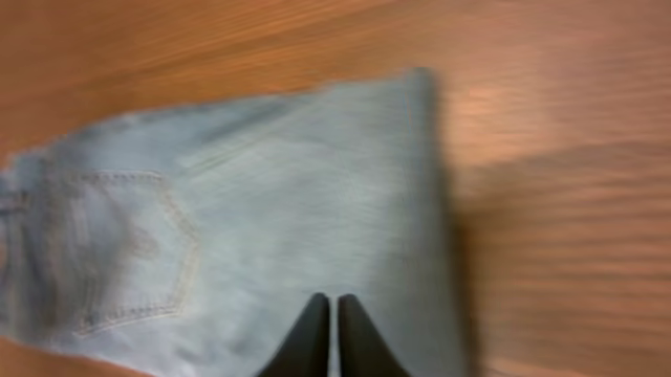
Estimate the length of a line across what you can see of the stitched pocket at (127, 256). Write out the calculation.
Actual size ≈ 13.7 cm
Endpoints: (112, 172), (139, 318)
Size in the image = √((139 − 112)² + (318 − 172)²) = 148 px
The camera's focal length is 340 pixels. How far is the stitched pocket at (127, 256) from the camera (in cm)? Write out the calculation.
Distance = focal length × actual size ÷ size in the image = 340 × 13.7 ÷ 148 = 31.5 cm
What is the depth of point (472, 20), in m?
0.191
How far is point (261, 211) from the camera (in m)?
0.251
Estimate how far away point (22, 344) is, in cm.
38.6
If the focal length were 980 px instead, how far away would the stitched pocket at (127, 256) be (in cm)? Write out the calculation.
Distance = focal length × actual size ÷ size in the image = 980 × 13.7 ÷ 148 = 90.7 cm
